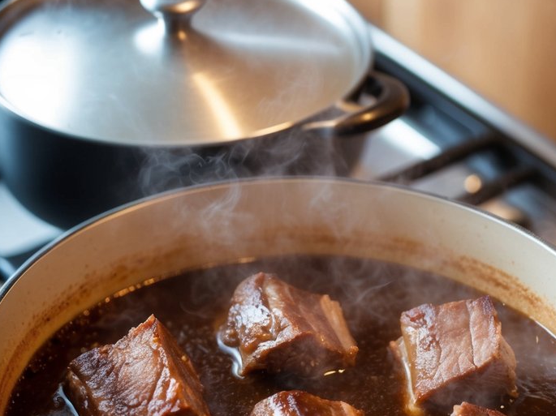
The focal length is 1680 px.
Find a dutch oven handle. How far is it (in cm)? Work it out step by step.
Position in the image: (366, 112)
Edge pixels: (304, 130), (407, 87)
Apparent size = √((407 - 304)² + (130 - 87)²) = 112 px
Actual size ≈ 6.0 cm
Depth = focal length × actual size / apparent size = 1680 × 6.0 / 112 = 90.0 cm
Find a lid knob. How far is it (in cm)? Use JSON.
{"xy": [173, 2], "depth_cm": 94.9}
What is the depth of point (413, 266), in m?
0.90
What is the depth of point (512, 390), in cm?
82.0
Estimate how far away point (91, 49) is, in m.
0.97
